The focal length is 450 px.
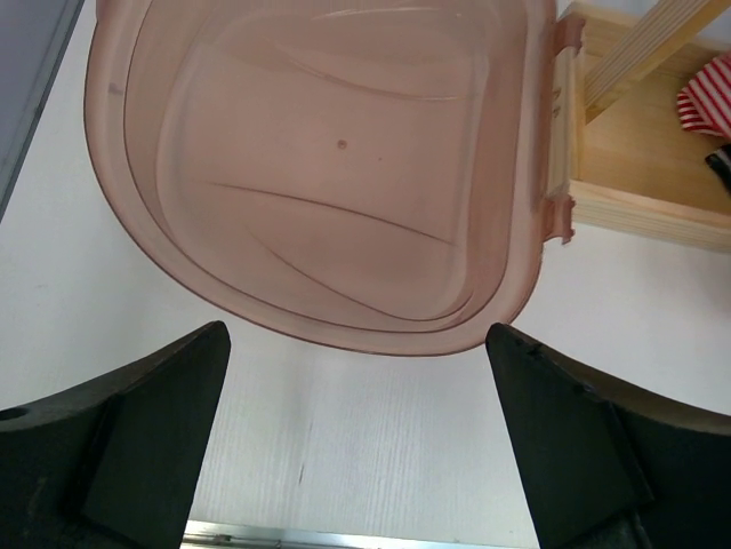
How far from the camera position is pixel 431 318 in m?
0.37

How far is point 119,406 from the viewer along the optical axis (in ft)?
0.27

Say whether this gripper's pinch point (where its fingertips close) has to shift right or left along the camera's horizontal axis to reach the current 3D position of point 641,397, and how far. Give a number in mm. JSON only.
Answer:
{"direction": "right", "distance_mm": 56}

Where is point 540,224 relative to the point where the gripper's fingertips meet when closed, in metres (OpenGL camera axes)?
(0.133, 0.060, -0.186)

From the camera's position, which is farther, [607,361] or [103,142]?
[607,361]

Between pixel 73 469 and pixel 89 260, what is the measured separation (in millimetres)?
366

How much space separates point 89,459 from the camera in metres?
0.07

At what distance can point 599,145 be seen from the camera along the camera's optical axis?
0.49 meters

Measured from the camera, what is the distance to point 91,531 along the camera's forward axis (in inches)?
3.01

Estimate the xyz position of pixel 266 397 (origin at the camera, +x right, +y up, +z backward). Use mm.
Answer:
(-84, -99, -373)

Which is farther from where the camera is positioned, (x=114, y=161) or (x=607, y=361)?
(x=607, y=361)

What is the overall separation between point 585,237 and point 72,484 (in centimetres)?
48.8

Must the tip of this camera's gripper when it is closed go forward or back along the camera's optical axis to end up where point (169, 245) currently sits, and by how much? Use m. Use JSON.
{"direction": "forward", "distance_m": 0.143}

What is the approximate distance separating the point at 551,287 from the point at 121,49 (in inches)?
16.43

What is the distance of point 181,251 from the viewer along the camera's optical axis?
296mm

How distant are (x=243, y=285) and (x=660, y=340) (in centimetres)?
41.2

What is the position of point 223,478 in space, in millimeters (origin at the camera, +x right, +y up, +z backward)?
(-115, -159, -352)

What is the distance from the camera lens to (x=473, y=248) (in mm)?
405

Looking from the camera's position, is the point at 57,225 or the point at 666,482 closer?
the point at 666,482

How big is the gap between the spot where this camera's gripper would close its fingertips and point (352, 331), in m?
0.15

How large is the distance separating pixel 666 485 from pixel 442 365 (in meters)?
0.34

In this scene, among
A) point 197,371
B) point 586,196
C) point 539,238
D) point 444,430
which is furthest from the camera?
point 586,196

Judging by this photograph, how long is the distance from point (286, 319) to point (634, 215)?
0.36 meters

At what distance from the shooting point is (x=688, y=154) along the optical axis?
1.686ft

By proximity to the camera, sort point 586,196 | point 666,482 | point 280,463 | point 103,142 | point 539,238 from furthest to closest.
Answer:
point 586,196, point 280,463, point 539,238, point 103,142, point 666,482

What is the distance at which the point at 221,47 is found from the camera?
0.45 metres

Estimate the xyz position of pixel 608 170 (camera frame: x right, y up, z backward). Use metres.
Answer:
(0.266, 0.119, -0.487)
